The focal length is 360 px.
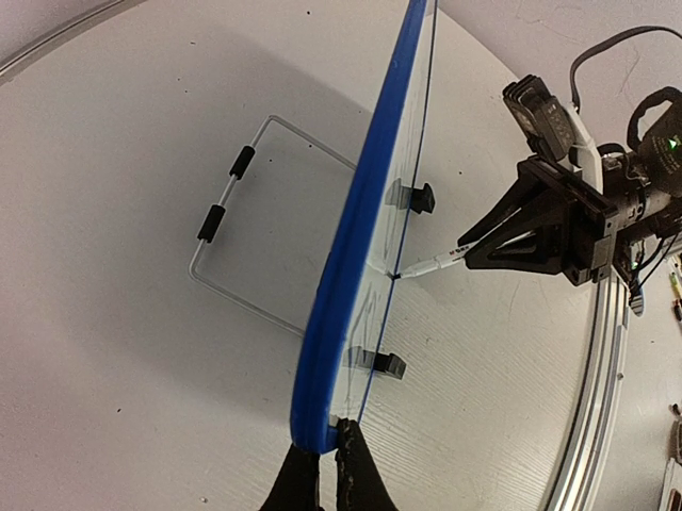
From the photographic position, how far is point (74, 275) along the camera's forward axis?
20.6 cm

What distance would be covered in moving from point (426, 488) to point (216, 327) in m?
0.215

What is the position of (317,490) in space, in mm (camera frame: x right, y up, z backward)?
(-3, -51, -65)

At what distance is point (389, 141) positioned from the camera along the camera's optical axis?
0.065m

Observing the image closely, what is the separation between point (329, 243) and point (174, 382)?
6.29 inches

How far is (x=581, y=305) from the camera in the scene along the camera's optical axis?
41.4 centimetres

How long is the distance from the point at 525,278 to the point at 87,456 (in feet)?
1.462

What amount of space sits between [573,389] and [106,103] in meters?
0.586

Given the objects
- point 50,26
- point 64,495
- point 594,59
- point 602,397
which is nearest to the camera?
point 64,495

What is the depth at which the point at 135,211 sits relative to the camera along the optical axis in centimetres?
23.9

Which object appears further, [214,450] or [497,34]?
[497,34]

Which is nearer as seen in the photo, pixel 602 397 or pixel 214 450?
pixel 214 450

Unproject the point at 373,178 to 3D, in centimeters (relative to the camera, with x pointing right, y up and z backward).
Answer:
(0.7, 1.2, -6.1)

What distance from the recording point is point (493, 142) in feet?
1.467

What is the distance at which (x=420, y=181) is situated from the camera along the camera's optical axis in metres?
0.360

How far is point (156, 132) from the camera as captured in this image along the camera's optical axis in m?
0.265

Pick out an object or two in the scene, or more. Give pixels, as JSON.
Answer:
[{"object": "wire stand", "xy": [229, 192]}]

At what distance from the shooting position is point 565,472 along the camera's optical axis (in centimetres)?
30.4
